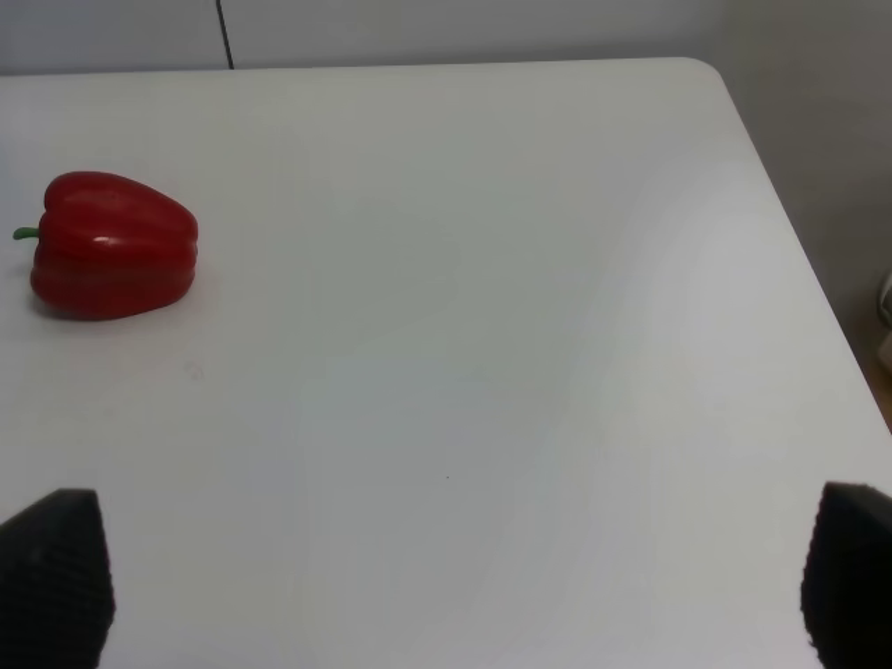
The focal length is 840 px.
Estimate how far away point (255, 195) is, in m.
0.57
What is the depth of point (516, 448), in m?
0.44
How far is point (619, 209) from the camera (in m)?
0.56
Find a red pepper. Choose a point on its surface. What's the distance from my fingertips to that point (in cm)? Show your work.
Where the fingertips would meet: pixel (475, 555), depth ≈ 12.0 cm
Red pepper: pixel (116, 251), depth ≈ 45.2 cm
Ahead = object depth - fingertip depth = 45.2 - 12.0 = 33.2 cm
Right of the fingertips ≈ -17.9 cm
Down from the fingertips ≈ -7.8 cm
Straight-line distance = √(ahead² + right² + down²) = √(33.2² + (-17.9)² + (-7.8)²) = 38.5 cm
